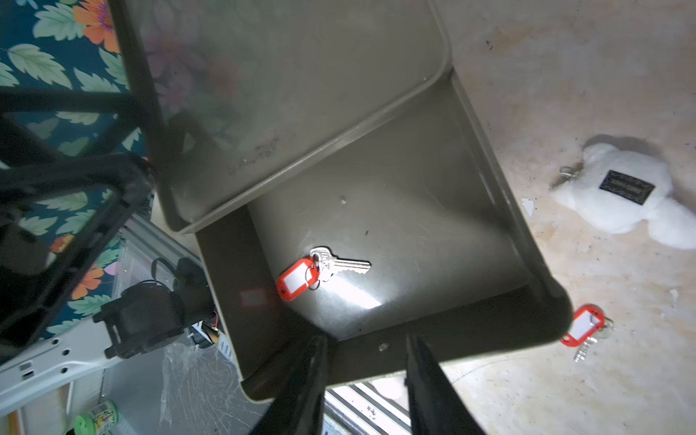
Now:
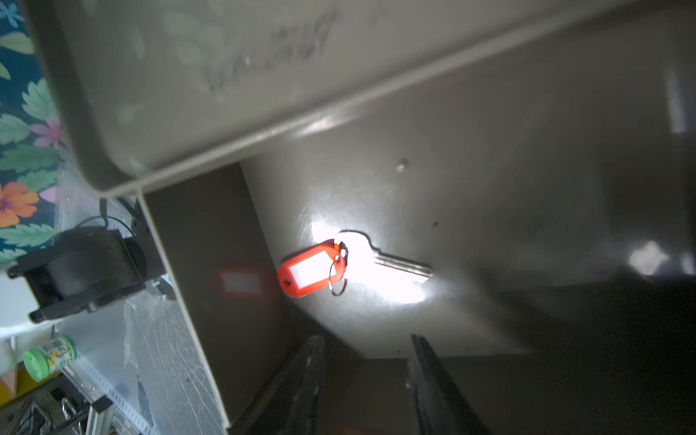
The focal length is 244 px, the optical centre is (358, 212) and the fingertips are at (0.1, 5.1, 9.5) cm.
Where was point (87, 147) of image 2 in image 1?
[169, 210]
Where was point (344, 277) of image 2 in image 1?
[318, 279]
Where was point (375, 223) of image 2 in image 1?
[332, 239]
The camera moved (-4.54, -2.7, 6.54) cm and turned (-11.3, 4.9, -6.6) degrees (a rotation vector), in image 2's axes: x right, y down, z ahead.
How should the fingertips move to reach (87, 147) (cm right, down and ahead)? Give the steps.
Match in image 1: (169, 210)
Lens distortion: small
Without the rotation = (169, 210) rotated by (11.3, -4.9, 6.6) degrees = (131, 133)
Shift in x = 131 - 87 = 44 px
Pixels from centre = 131 - 358 = -227 px
Depth = (focal length × move right - pixels from centre × move ahead) / shift = (244 × (-4.54) - (-227) × 6.54) / 44 = (-1107.76 - (-1484.58)) / 44 = 376.82 / 44 = 8.6 cm
Right of the camera ≈ -9.6 cm
Down from the camera ≈ -2.1 cm
From the fingertips = (right, down, depth) - fingertips = (-9.6, -2.1, 8.6) - (0.1, 5.1, 9.5) = (-9.7, -7.2, -0.9) cm
Between the fingers? no
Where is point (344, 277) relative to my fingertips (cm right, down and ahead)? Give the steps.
Match in image 1: (318, 279)
Lens distortion: small
Without the rotation = (318, 279) rotated by (11.3, -4.9, 6.6) degrees = (293, 224)
Shift in y = 224 - 277 = -53 px
Pixels from centre = 224 - 212 = 12 px
Depth = (focal length × move down - pixels from centre × move ahead) / shift = (244 × (-2.7) - 12 × 6.54) / (-53) = (-658.8 - 78.48) / (-53) = -737.28 / (-53) = 13.9 cm
Right of the camera ≈ -0.8 cm
Down from the camera ≈ 3.5 cm
From the fingertips = (right, down, depth) - fingertips = (-0.8, 3.5, 13.9) - (0.1, 5.1, 9.5) = (-0.9, -1.6, 4.4) cm
Between the fingers? no
